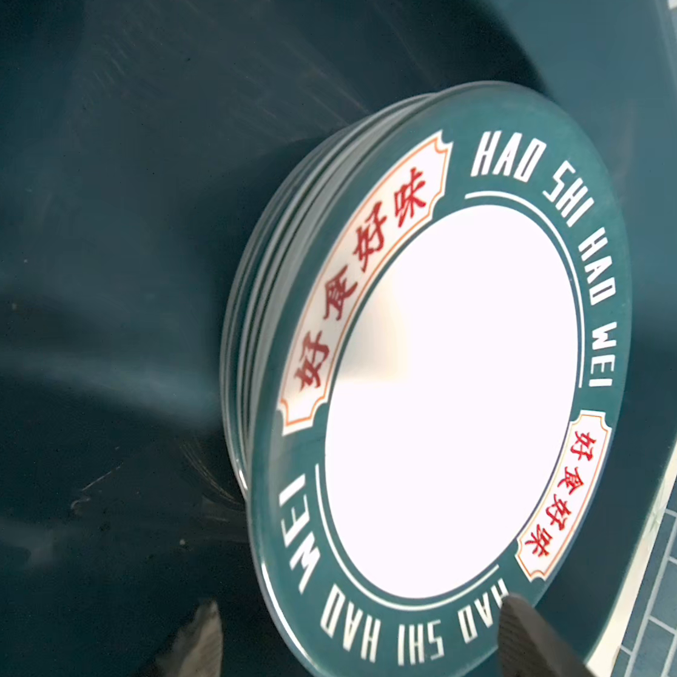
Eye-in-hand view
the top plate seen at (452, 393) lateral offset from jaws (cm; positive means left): -3.6
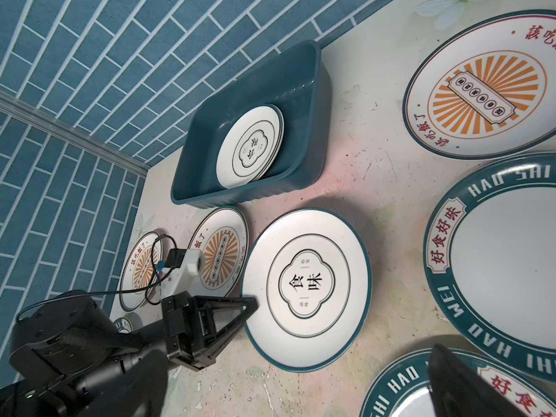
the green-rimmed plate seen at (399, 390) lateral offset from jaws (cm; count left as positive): -10.4
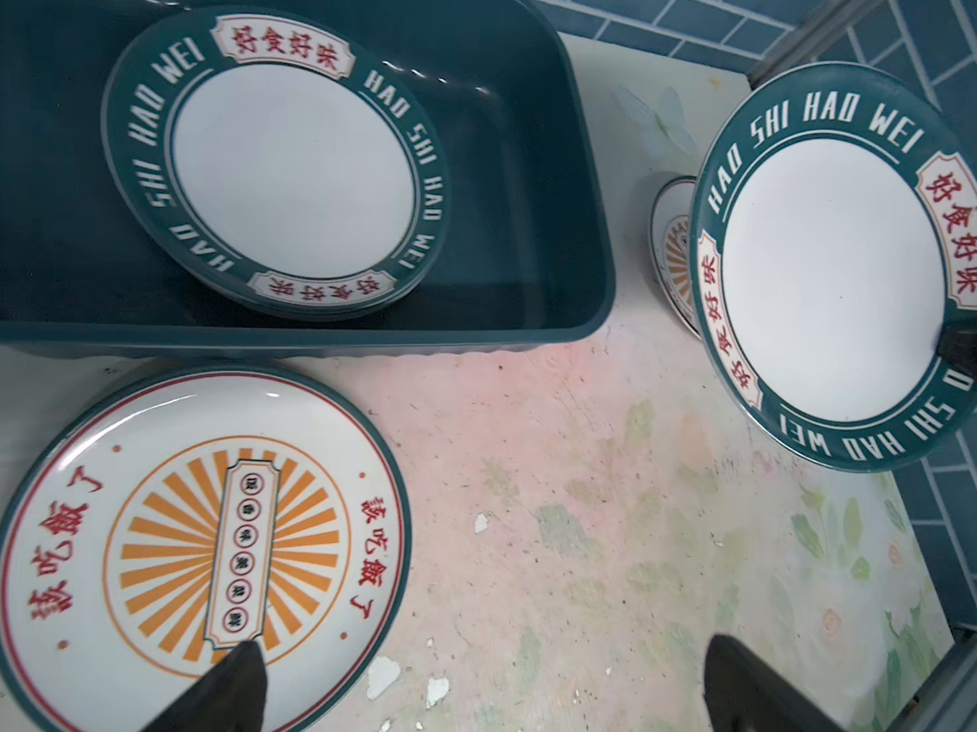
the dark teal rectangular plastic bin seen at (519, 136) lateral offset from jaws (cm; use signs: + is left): -3.5
